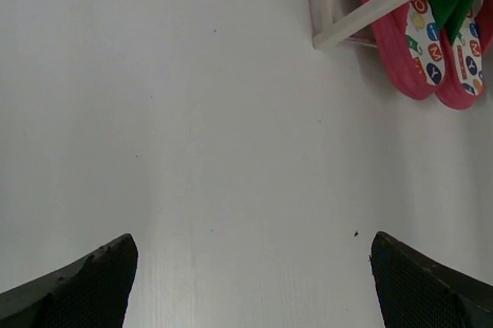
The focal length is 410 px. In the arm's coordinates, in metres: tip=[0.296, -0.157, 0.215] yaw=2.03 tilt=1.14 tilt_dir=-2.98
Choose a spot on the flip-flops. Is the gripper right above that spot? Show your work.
Flip-flops: pixel (428, 43)
Where the gripper would land: (113, 251)
Gap right in the image ≈ 0.328 m
Gap up in the image ≈ 0.242 m
Image right, in the arm's axes = (cos(yaw), sin(yaw)) = (cos(2.03), sin(2.03)) = (-0.443, 0.896)
Image up, in the arm's axes = (-sin(yaw), cos(yaw)) = (-0.896, -0.443)
Move = gap right · image right + gap up · image up = 0.328 · (-0.443, 0.896) + 0.242 · (-0.896, -0.443) = (-0.362, 0.187) m
Goal = tip + move = (0.296, -0.157) + (-0.362, 0.187) = (-0.066, 0.030) m
Distance to move = √((-0.362)² + 0.187²) = 0.407 m
Lined up (within 0.02 m)? 0.407 ≥ 0.02, so no
